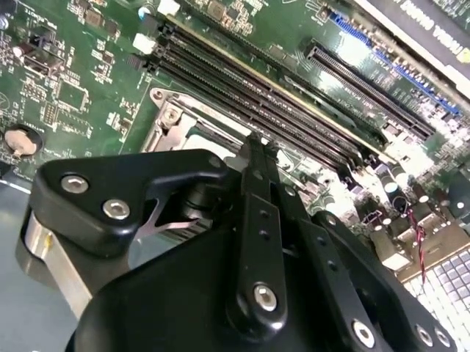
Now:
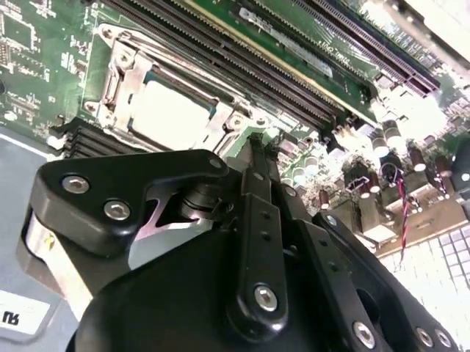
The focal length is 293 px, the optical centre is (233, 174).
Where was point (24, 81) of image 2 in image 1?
[64, 139]
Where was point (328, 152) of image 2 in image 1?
[350, 190]
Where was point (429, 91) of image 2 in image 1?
[428, 135]
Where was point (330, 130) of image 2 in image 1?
[348, 170]
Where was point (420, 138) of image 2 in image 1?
[420, 174]
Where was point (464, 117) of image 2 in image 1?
[453, 155]
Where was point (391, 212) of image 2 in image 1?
[402, 241]
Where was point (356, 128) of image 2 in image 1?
[373, 167]
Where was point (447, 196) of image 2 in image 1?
[448, 222]
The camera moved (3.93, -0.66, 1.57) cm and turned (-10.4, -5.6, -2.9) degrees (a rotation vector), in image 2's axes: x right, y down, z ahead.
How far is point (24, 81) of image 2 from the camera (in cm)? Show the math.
Match in image 1: (64, 139)
Lens distortion: small
With the camera's turn undone = (64, 139) rotated by (10.4, 5.6, 2.9) degrees = (98, 79)
Shift in x = 98 - 24 = 74 px
Pixels from centre = 98 - 233 = -135 px
Depth = (focal length × move right - pixels from centre × move ahead) / shift = (293 × 3.93 - (-135) × 1.57) / 74 = (1151.49 - (-211.95)) / 74 = 1363.44 / 74 = 18.4 cm
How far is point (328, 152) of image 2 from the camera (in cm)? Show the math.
Match in image 1: (350, 190)
Lens distortion: small
With the camera's turn undone = (350, 190) rotated by (10.4, 5.6, 2.9) degrees = (386, 143)
Shift in x = 386 - 328 = 58 px
Pixels from centre = 386 - 233 = 153 px
Depth = (focal length × move right - pixels from centre × move ahead) / shift = (293 × 3.93 - 153 × 1.57) / 58 = (1151.49 - 240.21) / 58 = 911.28 / 58 = 15.7 cm
